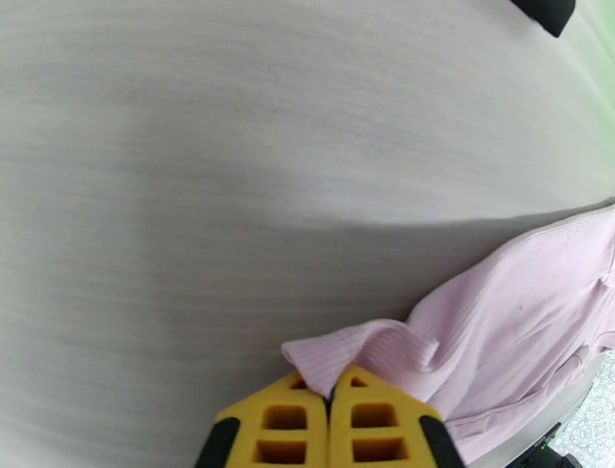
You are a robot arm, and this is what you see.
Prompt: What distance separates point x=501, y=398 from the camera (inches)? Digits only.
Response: 7.0

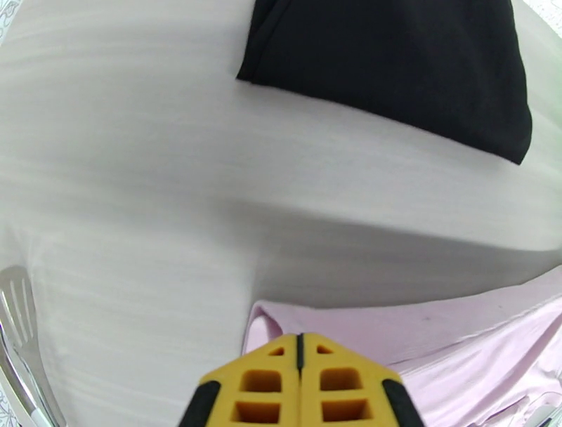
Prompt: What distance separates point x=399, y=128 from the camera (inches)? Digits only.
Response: 6.9

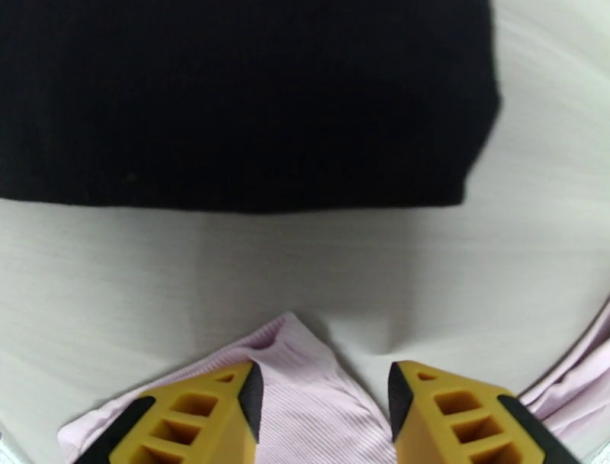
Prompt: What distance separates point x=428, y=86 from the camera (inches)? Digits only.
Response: 2.9

